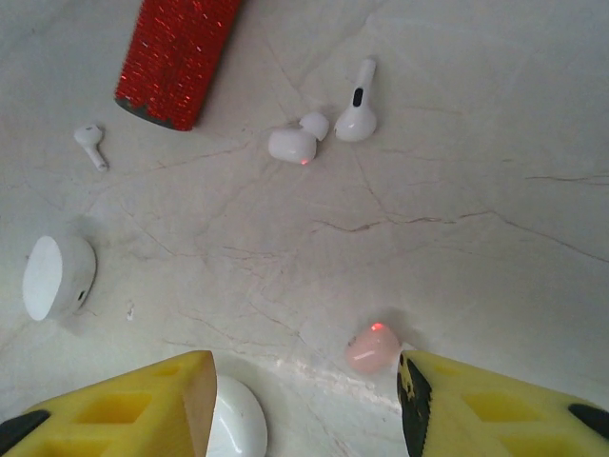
Prompt: which direction should the gripper slide sideways so it gets farther from the loose pink earbud?
Response: left

Prompt: Moving the loose pink earbud toward the white round case seen at (233, 419): is that a move to the left or to the right in this view?
Response: left

Prompt: Can you tell if your hand is to the right of the white oval case seen at (57, 276)? Yes or no?
Response: yes

Prompt: In the photo, does the red microphone lie right or left of the white oval case seen at (57, 276)?
Response: right

Prompt: Tell me whether the red microphone needs to go down or up in the image to reach the white round case seen at (233, 419).
Response: down

Prompt: Taking the red microphone as the starting point, is the white oval case seen at (57, 276) up or down in the frame?
Response: down

Prompt: In this photo, which way must the white round case seen at (233, 419) travel vertically to reach the loose pink earbud: up or down?
Response: up

